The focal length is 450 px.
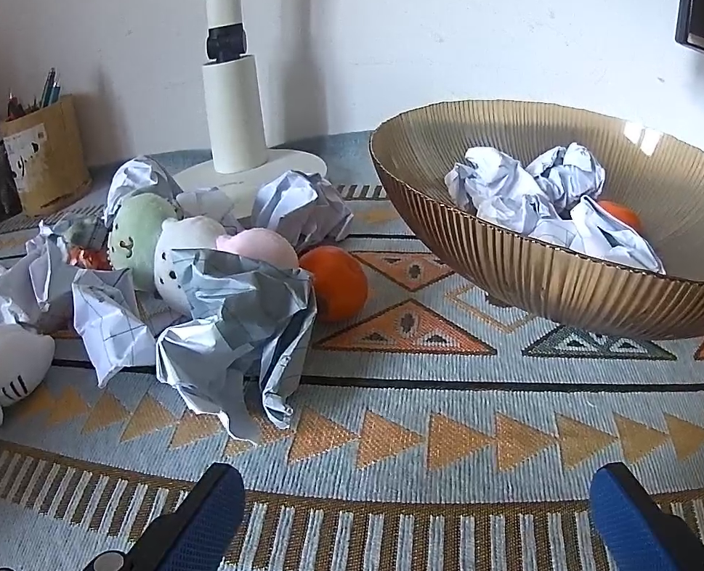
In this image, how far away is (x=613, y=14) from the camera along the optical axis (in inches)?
12.14

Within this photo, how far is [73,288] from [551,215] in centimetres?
24.1

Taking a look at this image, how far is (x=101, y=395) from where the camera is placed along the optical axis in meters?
0.20

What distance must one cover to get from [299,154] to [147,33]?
9.09 inches

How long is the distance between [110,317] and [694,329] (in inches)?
10.13

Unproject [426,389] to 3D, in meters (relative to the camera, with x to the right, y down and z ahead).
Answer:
(0.032, 0.045, 0.187)

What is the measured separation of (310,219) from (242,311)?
0.12 m

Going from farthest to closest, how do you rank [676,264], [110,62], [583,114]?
[110,62] > [583,114] > [676,264]

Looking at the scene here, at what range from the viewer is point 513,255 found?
0.15m

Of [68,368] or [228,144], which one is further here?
[228,144]

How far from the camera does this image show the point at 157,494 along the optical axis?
0.15 meters

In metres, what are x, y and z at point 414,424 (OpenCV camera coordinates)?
(0.024, 0.055, 0.172)

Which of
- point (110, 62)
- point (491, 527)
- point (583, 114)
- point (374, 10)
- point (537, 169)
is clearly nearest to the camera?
point (491, 527)

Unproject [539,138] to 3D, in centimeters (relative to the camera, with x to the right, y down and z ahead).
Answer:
(14.9, -12.6, 33.3)

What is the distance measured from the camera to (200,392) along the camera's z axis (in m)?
0.15

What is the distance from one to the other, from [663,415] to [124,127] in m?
0.56

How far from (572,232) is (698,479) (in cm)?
12.7

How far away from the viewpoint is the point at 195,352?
150mm

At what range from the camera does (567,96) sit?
36.6cm

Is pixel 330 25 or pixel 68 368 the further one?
pixel 330 25

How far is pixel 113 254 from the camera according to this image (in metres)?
0.21

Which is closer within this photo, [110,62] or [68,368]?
[68,368]

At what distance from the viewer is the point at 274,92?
1.361 ft
